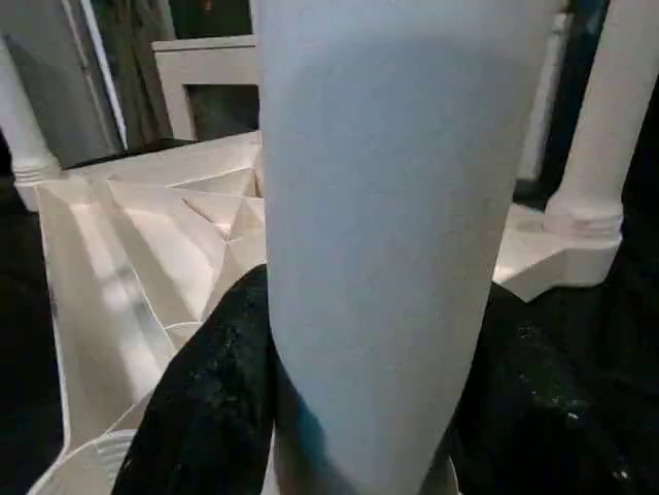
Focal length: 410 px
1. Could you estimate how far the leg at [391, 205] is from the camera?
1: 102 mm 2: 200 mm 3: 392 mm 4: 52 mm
4
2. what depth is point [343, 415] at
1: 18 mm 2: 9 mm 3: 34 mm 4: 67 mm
4
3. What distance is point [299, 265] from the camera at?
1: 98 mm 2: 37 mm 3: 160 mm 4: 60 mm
4
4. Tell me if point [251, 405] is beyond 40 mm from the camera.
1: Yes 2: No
1
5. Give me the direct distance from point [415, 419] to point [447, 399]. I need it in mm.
6 mm
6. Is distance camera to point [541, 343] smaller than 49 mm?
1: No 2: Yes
1
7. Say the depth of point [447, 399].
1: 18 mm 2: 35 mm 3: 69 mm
3
